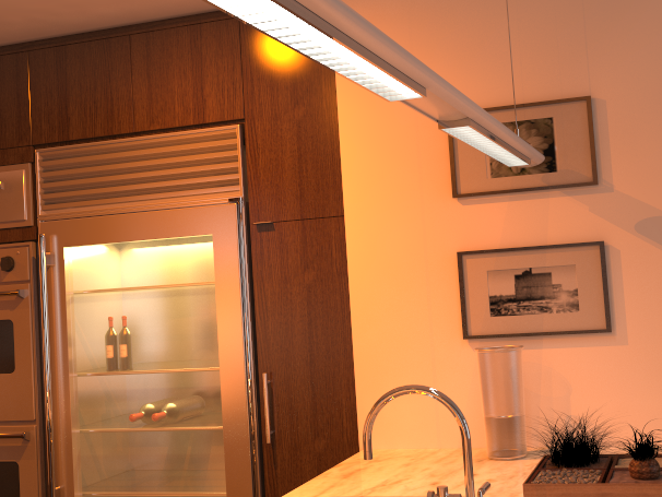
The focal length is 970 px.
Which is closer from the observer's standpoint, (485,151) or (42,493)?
(485,151)

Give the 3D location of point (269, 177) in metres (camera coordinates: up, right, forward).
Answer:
(0.27, -0.23, 3.63)

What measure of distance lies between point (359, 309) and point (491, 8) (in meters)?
1.15

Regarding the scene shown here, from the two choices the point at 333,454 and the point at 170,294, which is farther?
the point at 170,294

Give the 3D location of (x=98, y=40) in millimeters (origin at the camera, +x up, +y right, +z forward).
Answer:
(831, -927, 3896)

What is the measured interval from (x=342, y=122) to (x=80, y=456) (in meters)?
1.68

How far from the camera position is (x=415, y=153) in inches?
134

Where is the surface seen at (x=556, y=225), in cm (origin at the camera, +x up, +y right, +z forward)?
(8, 76, 322)

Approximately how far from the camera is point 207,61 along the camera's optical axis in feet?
12.2

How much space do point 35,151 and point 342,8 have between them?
2.97m

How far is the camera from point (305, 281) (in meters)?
3.57

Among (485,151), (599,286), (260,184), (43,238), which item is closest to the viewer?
(485,151)

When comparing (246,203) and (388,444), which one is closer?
(388,444)

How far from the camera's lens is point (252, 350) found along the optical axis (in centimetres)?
365

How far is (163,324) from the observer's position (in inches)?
149

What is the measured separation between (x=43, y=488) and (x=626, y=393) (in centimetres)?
231

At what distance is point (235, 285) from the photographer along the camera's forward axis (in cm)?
364

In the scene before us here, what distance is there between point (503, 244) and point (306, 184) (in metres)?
0.77

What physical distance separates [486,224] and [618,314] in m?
0.53

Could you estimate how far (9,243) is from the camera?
4.05 m

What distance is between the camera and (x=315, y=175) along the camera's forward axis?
357 centimetres

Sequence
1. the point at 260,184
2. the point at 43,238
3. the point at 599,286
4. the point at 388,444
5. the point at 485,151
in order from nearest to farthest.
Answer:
the point at 485,151, the point at 599,286, the point at 388,444, the point at 260,184, the point at 43,238

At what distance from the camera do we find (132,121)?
151 inches
